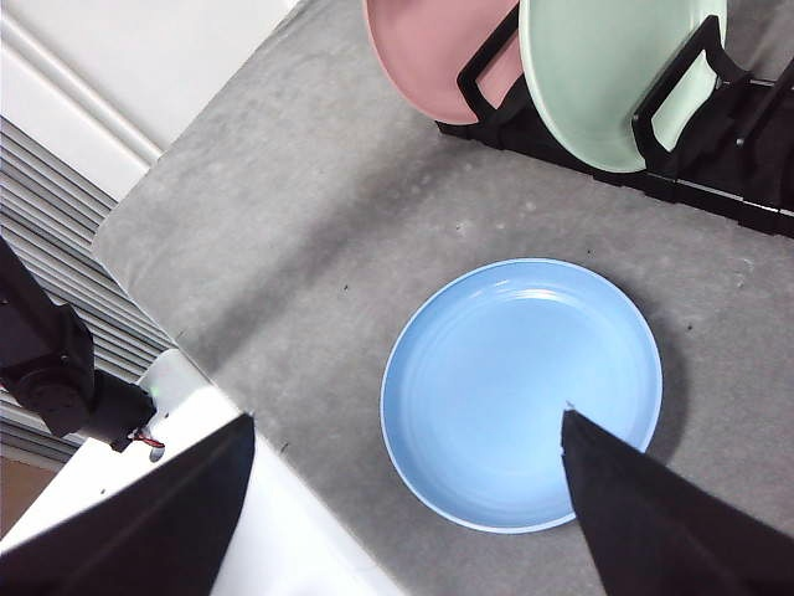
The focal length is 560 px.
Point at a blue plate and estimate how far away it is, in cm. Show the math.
Position in the image: (525, 338)
Opposite edges: (414, 492), (621, 292)
Size in pixels = sqrt((621 - 414)**2 + (492 - 292)**2) = 288 px
Actual size ~ 19.7 cm
Depth = focal length * actual size / size in pixels = 560 * 19.7 / 288 = 38.3 cm
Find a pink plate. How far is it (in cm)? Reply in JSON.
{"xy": [426, 40], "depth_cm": 51.6}
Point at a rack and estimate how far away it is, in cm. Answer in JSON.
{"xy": [723, 164], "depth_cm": 40.8}
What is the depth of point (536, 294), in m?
0.429
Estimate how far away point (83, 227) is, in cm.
145.9
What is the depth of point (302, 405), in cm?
49.4
